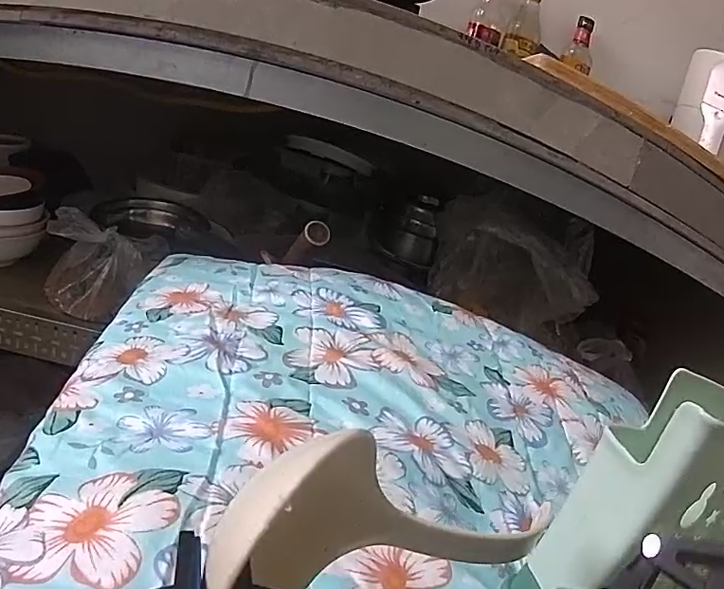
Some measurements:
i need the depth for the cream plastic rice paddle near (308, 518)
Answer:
118 millimeters
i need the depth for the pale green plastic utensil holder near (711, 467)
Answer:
215 millimeters
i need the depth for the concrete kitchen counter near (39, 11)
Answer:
421 millimeters
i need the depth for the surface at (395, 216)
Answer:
1021 millimeters
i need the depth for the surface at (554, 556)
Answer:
259 millimeters
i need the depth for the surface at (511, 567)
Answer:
293 millimeters
